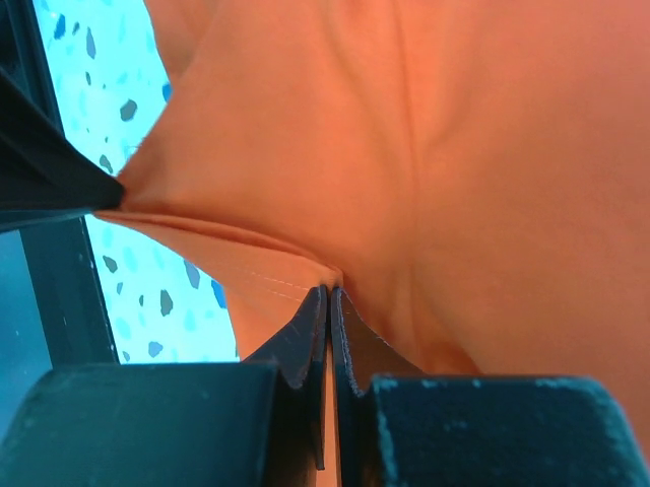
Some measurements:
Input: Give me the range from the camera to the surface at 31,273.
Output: about 36.6cm
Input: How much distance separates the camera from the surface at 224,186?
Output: about 18.3cm
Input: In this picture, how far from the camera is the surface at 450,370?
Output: about 14.9cm
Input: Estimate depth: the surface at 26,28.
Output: about 31.1cm
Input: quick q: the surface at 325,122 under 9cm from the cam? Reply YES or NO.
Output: NO
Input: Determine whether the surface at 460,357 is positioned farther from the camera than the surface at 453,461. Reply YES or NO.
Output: YES
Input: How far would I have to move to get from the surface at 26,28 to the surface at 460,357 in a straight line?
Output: about 39.4cm
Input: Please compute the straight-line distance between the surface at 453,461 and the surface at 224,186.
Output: about 17.0cm
